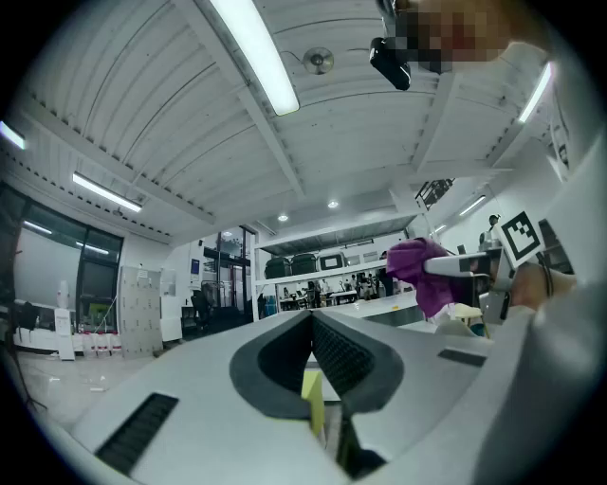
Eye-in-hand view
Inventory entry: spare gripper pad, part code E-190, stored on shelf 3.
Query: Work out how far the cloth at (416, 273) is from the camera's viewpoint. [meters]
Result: 0.20 m
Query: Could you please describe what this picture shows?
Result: A fisheye view from a gripper shows its dark jaws in front, a purple cloth held by another device on the right, and a large indoor workspace with shelves, glass doors and a white ceiling.
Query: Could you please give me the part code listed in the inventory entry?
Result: E-190
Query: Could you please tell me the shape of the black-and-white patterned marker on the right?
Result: Roughly square
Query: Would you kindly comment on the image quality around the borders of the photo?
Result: The borders are dark and curved, with strong fisheye distortion.
